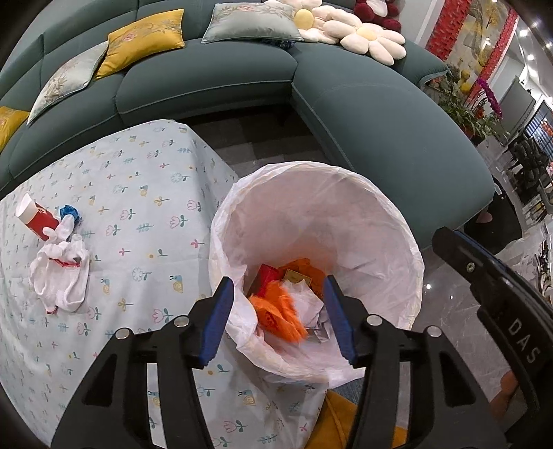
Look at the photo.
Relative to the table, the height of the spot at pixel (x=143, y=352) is one hundred thirty-one millimetres.
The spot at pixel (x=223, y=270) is thirty-three millimetres above the table.
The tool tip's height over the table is eighty-two millimetres.
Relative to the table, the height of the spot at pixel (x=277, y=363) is twenty-eight millimetres.
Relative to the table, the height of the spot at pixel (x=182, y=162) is zero millimetres.
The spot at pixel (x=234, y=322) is thirty-one millimetres above the table.
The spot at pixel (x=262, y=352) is twenty-nine millimetres above the table.
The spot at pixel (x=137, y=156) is zero millimetres above the table.
